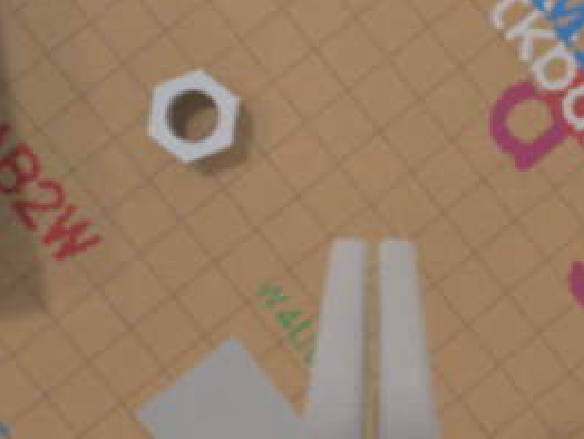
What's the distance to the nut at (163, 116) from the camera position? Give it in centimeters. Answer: 21cm.
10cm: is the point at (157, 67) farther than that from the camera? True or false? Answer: True.
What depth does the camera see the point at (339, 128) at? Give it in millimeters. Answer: 216mm.
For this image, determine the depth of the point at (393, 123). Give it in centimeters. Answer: 22cm.
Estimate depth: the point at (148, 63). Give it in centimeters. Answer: 22cm.
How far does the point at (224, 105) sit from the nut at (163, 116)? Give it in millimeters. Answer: 12mm.
